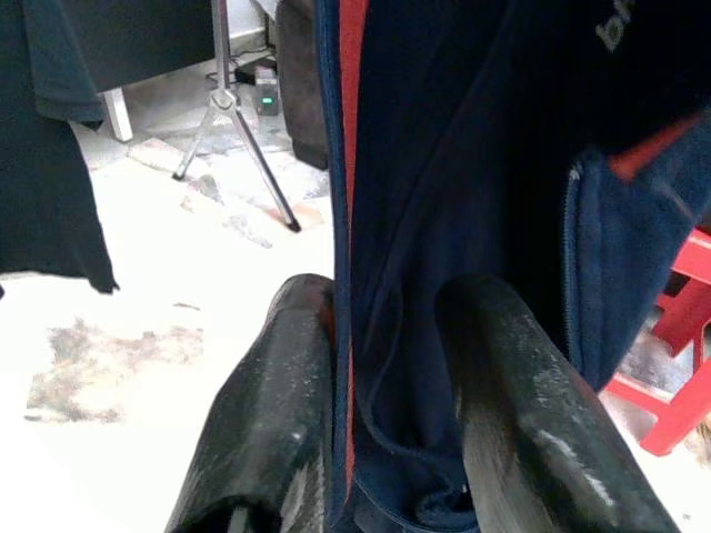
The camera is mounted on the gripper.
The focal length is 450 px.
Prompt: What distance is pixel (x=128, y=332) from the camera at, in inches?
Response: 36.7

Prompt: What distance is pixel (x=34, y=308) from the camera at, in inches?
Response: 37.4

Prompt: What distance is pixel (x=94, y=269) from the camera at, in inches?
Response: 31.2

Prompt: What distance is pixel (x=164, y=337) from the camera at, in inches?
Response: 36.9

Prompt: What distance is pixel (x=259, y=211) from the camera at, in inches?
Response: 50.0

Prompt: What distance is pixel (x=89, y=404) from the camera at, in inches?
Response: 32.2

